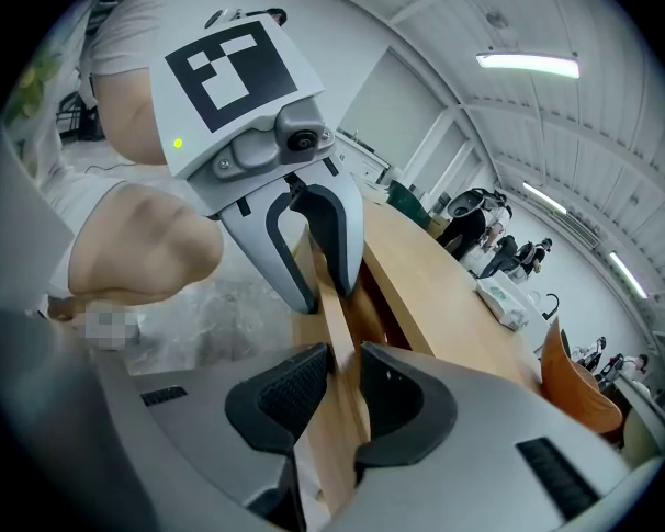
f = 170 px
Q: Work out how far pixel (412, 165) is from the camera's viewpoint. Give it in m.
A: 2.66
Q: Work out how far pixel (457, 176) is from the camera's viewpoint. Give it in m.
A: 2.91
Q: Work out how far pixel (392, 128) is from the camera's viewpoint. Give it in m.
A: 2.20
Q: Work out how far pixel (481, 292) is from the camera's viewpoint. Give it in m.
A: 0.27
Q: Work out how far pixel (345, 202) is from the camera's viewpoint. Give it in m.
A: 0.12
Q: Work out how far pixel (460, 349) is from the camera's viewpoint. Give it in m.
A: 0.12
